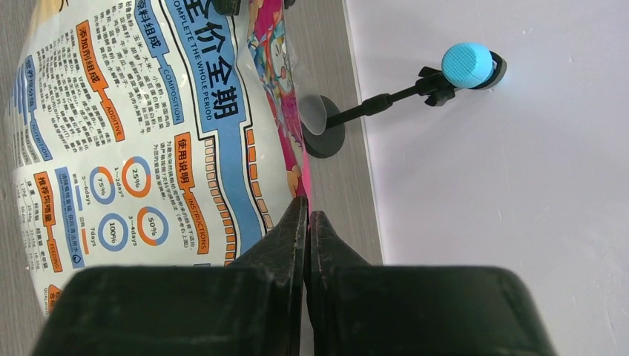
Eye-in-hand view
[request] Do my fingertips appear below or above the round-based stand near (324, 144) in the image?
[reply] below
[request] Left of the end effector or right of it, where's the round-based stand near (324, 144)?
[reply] right
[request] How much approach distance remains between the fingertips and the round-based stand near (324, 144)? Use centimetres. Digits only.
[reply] 31.0
